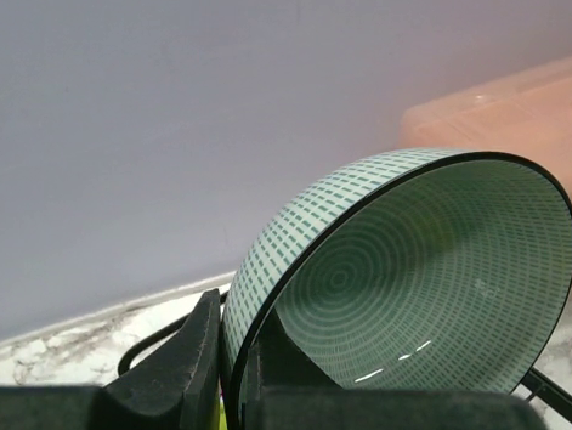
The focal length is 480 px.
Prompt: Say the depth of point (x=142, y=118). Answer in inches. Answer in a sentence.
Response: In camera coordinates, point (x=142, y=118) has a depth of 20.6 inches.

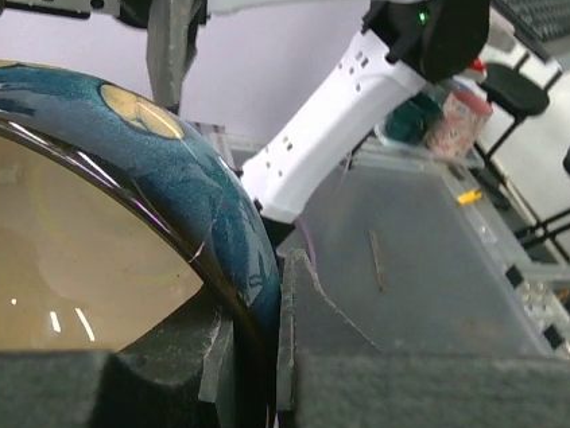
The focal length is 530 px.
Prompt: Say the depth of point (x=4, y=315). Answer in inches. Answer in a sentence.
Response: In camera coordinates, point (x=4, y=315) has a depth of 6.1 inches.

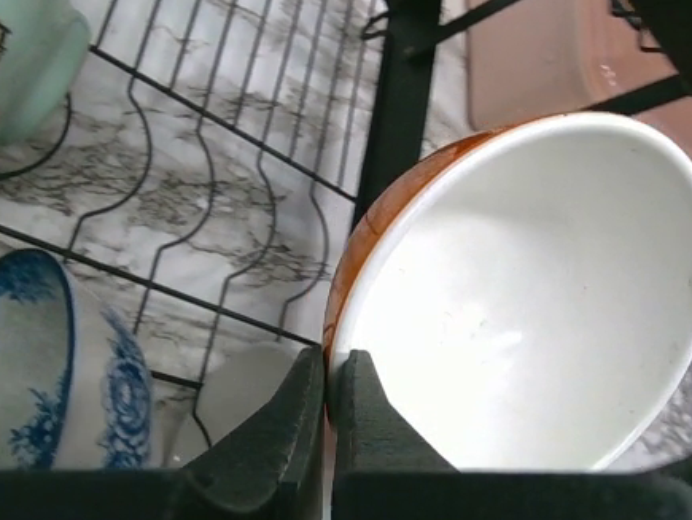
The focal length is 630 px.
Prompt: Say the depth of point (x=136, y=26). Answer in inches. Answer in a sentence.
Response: In camera coordinates, point (x=136, y=26) has a depth of 12.4 inches.

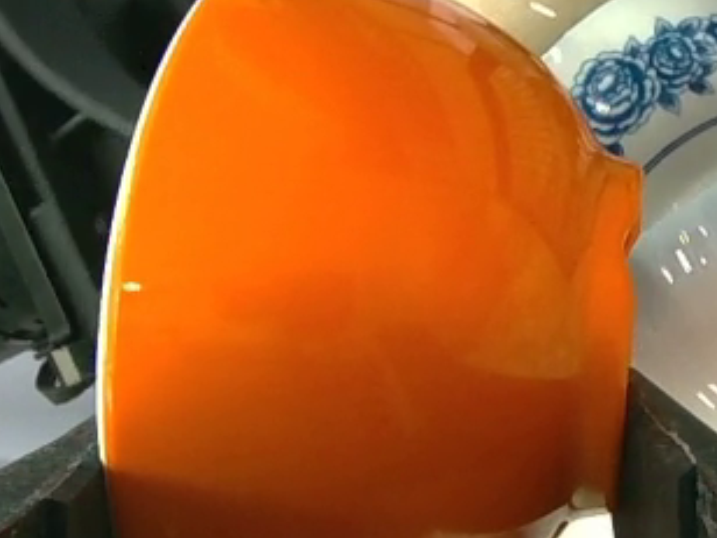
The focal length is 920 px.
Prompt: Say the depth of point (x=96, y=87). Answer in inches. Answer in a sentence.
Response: In camera coordinates, point (x=96, y=87) has a depth of 8.3 inches.

